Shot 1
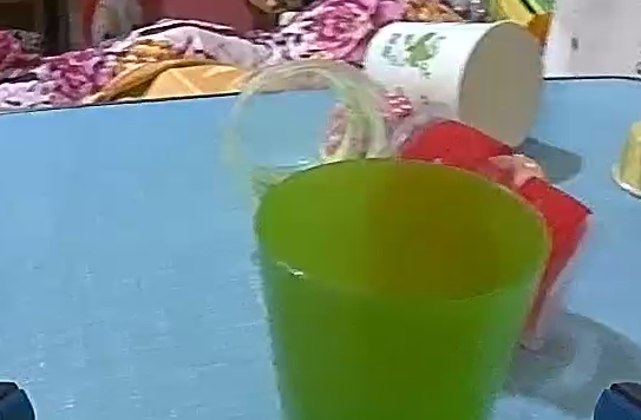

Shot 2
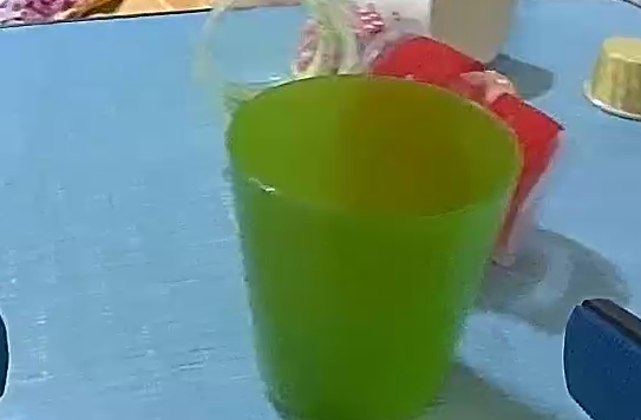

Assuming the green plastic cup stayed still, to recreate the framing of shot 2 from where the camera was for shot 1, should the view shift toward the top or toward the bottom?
toward the bottom
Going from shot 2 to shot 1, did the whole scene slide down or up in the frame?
down
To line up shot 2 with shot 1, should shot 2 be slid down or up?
down
